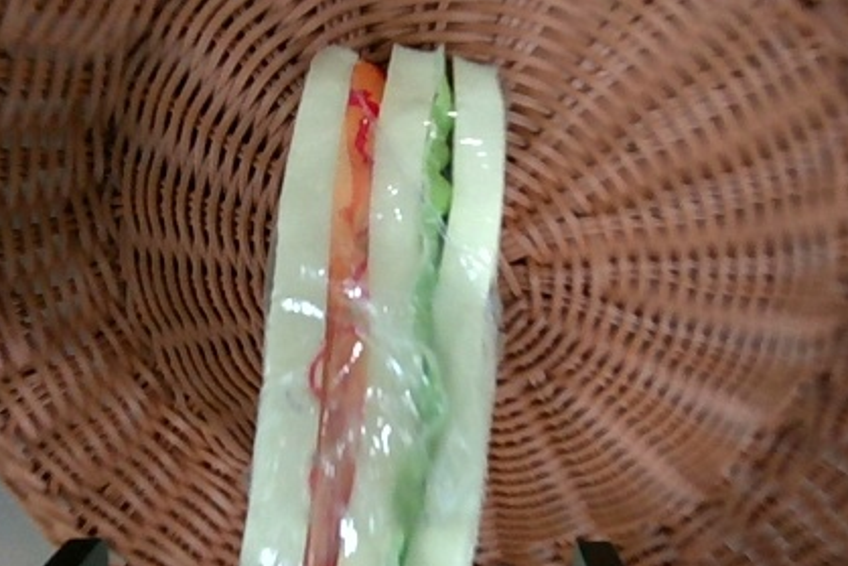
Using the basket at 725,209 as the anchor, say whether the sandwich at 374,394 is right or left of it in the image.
left
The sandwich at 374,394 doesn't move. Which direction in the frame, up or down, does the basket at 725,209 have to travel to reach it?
down
